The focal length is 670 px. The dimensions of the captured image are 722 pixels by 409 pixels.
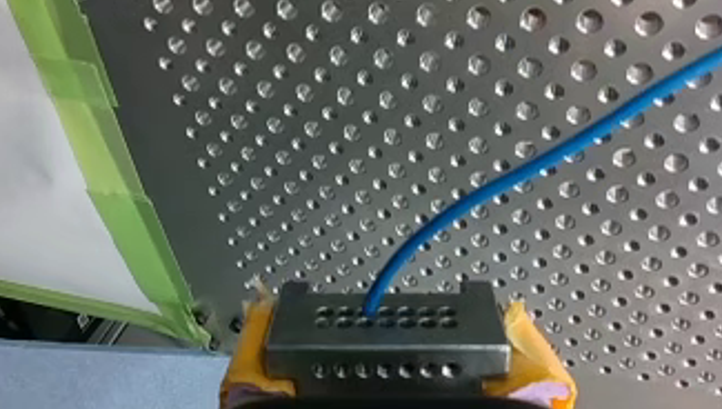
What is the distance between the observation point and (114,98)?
354 mm

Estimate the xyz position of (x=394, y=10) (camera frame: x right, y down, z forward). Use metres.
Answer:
(0.013, -0.077, 0.267)

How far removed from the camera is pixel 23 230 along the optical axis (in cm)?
48.0

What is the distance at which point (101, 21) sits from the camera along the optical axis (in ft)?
1.053

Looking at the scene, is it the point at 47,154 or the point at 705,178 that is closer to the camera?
the point at 705,178

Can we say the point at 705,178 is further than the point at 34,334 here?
No

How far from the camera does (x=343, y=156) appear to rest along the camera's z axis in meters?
0.329

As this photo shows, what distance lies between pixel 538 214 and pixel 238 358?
226 millimetres

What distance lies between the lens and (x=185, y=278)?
0.451 meters

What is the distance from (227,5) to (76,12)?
0.082m

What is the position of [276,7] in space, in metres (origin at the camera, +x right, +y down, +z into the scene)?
(-0.035, -0.082, 0.285)

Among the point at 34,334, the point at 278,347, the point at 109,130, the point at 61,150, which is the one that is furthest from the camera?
the point at 34,334

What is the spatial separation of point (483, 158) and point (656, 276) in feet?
0.337

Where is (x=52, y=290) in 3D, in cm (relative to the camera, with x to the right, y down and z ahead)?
(-24.5, 6.8, 53.7)

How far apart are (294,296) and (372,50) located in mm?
180

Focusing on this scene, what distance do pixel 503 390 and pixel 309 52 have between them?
0.213m

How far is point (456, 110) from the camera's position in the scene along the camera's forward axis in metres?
0.289

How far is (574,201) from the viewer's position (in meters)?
0.302

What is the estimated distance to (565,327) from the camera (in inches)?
14.21

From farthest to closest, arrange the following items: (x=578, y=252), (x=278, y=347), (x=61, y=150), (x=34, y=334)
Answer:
(x=34, y=334) → (x=61, y=150) → (x=578, y=252) → (x=278, y=347)

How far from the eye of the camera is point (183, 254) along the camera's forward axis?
432 mm

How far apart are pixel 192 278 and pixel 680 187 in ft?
0.998

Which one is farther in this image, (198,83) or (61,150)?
(61,150)
